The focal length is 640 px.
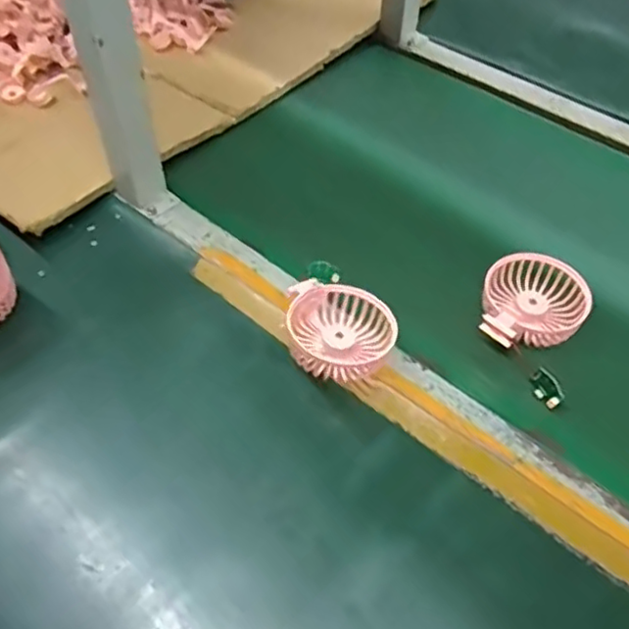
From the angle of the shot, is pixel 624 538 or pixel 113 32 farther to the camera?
pixel 113 32

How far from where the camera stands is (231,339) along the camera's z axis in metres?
0.56

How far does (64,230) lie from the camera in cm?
64.3

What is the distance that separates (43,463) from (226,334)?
0.584 ft

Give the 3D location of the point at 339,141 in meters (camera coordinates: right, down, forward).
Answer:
(0.031, -0.216, 0.801)

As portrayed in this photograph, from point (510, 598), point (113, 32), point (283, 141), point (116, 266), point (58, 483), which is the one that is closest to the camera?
point (510, 598)

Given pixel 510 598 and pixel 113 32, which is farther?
pixel 113 32

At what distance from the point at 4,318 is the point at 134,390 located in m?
0.15

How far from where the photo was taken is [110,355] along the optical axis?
1.828 ft

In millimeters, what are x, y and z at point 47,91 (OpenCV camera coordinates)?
(-309, -258, 741)

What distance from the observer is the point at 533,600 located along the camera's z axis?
418mm

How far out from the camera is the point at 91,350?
56.3 cm

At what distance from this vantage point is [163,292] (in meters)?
0.59

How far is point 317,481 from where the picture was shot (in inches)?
18.76

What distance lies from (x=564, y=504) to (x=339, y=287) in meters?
0.25

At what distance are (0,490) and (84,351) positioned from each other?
0.444 feet

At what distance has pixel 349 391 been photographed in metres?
0.52

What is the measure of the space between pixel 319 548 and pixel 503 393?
0.46 m

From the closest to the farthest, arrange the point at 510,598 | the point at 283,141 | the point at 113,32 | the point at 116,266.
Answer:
the point at 510,598, the point at 113,32, the point at 116,266, the point at 283,141

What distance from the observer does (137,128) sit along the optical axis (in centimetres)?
62.0

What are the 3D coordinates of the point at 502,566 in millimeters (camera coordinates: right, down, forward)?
(125, 169, 429)

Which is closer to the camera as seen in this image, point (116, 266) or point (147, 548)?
point (147, 548)

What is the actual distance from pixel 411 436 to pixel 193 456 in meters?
0.17
